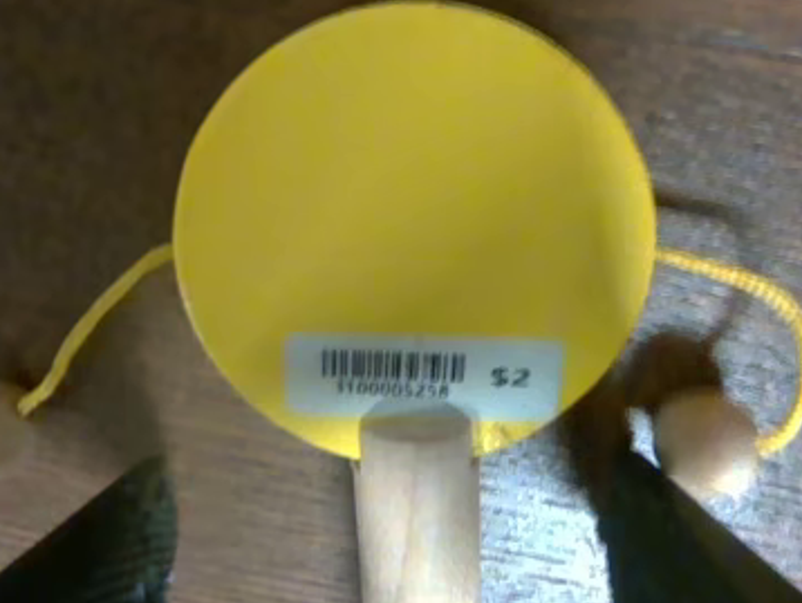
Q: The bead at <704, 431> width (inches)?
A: Measured across, the bead at <704, 431> comes to 0.5 inches.
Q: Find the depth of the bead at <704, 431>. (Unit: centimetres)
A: Looking through the camera, the bead at <704, 431> is about 9.0 centimetres away.
